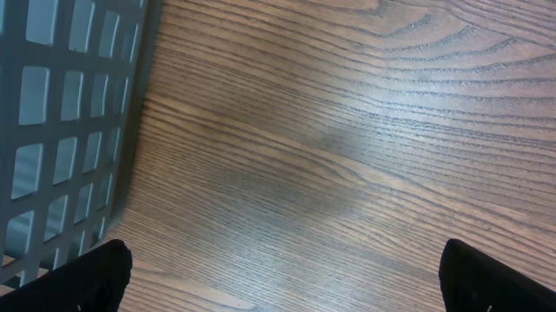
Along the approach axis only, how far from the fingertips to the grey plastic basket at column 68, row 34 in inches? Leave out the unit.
2.9

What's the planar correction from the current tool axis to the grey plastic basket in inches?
3.9 to the left, 2.6 up

